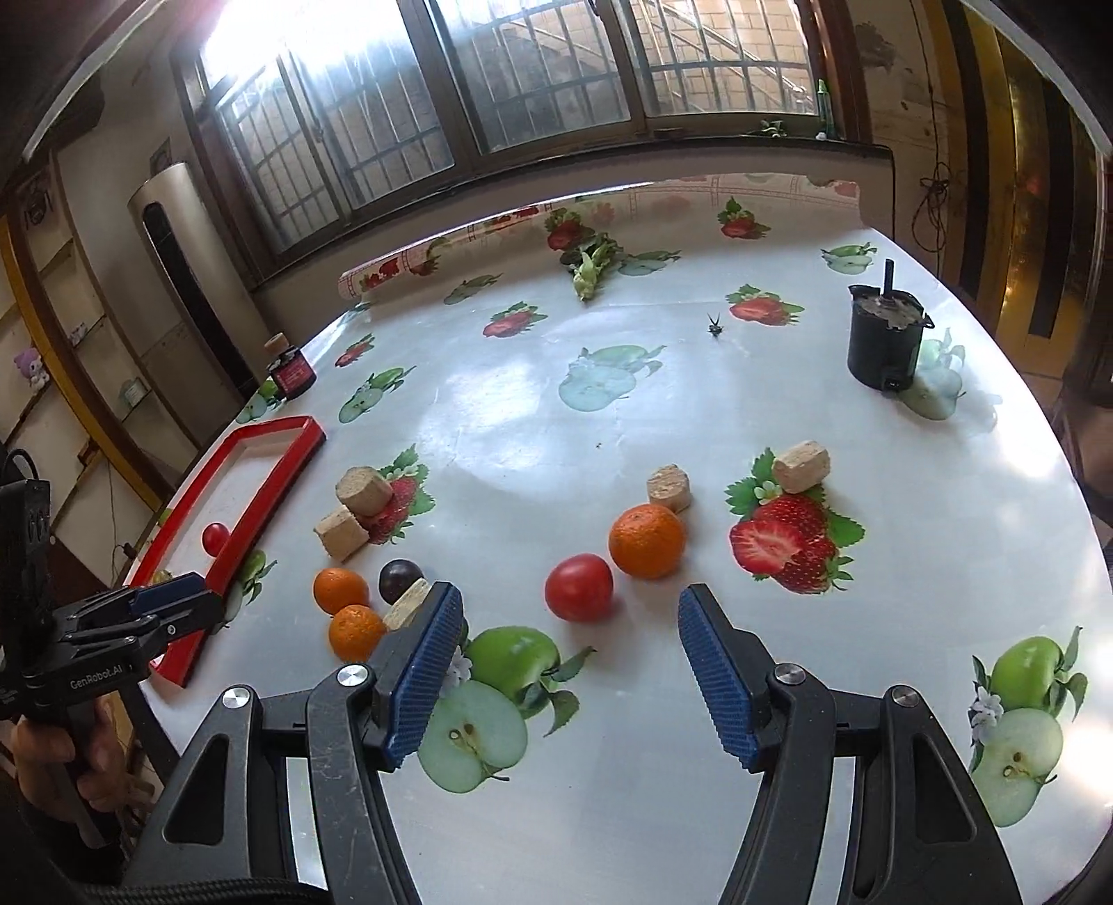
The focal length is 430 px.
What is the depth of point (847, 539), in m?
0.187
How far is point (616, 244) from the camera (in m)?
0.553
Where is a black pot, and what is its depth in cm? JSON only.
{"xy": [883, 353], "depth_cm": 22.8}
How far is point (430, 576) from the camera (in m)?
0.243
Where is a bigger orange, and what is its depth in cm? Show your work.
Position in the image: (647, 539)
Edge pixels: (609, 541), (685, 541)
Size in the image = 685 - 609 = 76 px
True size: about 3.6 cm
Distance = focal length * true size / size in the image = 430 * 3.6 / 76 = 20.4 cm
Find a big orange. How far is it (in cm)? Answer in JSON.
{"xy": [357, 626], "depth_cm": 19.7}
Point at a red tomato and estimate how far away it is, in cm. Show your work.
Position in the image: (581, 585)
Edge pixels: (545, 587), (613, 587)
Size in the image = 613 - 545 = 68 px
True size: about 3.1 cm
Distance = focal length * true size / size in the image = 430 * 3.1 / 68 = 19.6 cm
